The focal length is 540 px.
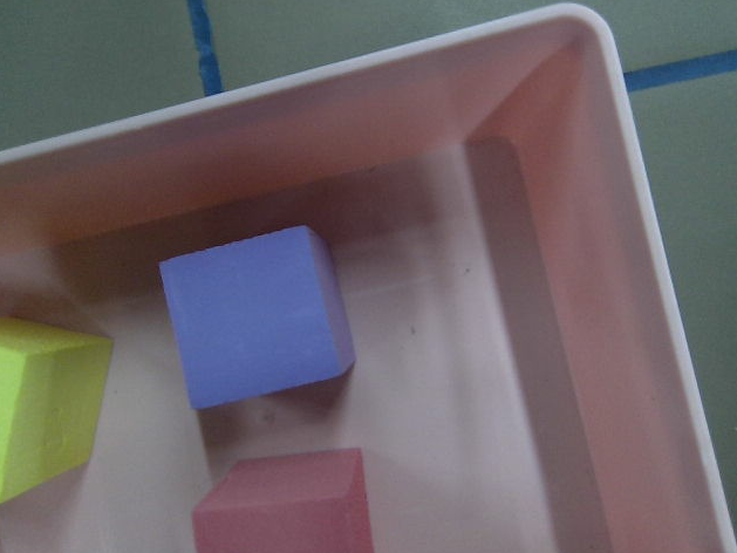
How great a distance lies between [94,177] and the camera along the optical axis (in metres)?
0.208

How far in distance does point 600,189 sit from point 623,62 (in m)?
0.118

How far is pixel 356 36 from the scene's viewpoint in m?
0.276

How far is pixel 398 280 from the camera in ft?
0.880

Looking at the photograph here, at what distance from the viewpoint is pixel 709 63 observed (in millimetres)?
263

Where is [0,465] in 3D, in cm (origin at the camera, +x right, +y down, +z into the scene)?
(-14.8, 7.6, 21.7)

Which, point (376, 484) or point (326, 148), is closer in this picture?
point (326, 148)

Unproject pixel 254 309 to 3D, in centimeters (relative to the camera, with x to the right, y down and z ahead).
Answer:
(-4.5, 1.3, 21.3)

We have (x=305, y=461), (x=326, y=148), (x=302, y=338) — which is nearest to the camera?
(x=302, y=338)

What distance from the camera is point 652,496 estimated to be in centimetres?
20.1

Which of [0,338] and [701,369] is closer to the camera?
[0,338]

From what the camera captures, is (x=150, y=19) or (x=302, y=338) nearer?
(x=302, y=338)

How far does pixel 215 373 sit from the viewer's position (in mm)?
213

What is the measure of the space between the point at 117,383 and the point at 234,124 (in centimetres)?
16.1

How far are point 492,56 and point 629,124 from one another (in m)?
0.050

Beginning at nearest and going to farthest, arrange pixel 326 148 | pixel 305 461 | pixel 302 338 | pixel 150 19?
pixel 302 338
pixel 326 148
pixel 305 461
pixel 150 19

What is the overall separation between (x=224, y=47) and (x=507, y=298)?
0.193m

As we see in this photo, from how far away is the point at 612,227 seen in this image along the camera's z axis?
18.4cm

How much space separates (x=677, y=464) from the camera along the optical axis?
0.176 metres

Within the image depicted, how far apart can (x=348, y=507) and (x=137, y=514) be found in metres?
0.131

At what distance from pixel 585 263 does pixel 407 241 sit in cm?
8.6

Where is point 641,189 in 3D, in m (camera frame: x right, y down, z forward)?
(0.083, -0.026, 0.163)

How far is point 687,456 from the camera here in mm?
169
